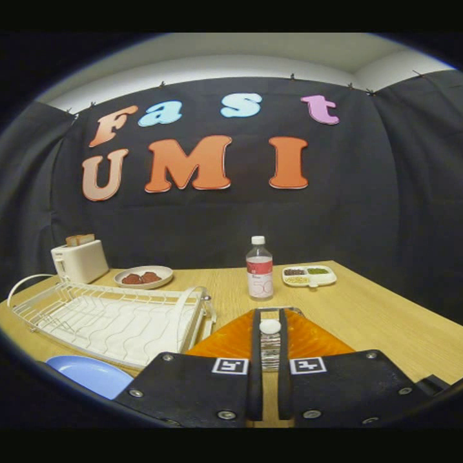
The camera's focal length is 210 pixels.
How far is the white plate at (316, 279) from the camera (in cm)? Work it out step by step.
Physical size ≈ 16.0 cm
Edges: (281, 276), (336, 276)
Size in pixels = 336 - 281 = 55 px
Distance = focal length × physical size / size in pixels = 210 × 16.0 / 55 = 61.1 cm
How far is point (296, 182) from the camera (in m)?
0.765
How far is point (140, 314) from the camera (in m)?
0.369
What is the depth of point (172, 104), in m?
0.676
